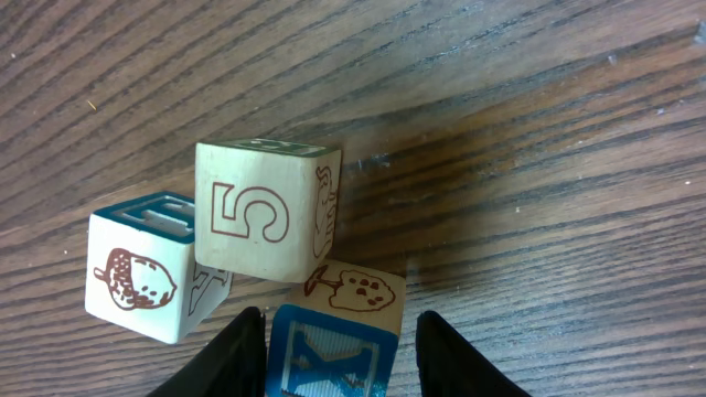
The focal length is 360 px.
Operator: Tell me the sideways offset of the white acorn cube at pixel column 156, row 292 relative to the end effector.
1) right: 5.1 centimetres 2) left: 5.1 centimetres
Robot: 2)
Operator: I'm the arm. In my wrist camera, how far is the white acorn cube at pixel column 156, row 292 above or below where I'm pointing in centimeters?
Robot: Up: 0.9 centimetres.
